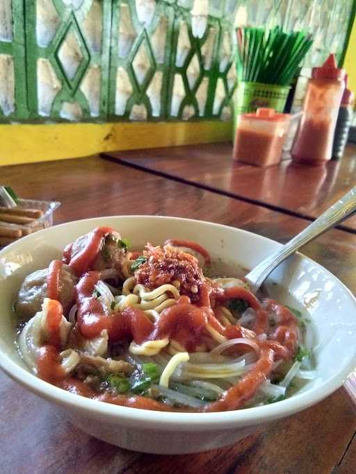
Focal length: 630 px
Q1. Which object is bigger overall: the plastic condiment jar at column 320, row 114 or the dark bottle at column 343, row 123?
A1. The plastic condiment jar

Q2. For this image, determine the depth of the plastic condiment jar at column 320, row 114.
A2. 114.1 cm

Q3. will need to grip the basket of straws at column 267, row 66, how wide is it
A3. 10.9 cm

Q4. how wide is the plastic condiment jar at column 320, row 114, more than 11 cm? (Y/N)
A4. N

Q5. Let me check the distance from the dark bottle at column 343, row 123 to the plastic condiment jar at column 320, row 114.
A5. 10.6 cm

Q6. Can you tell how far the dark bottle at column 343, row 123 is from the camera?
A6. 122.6 cm

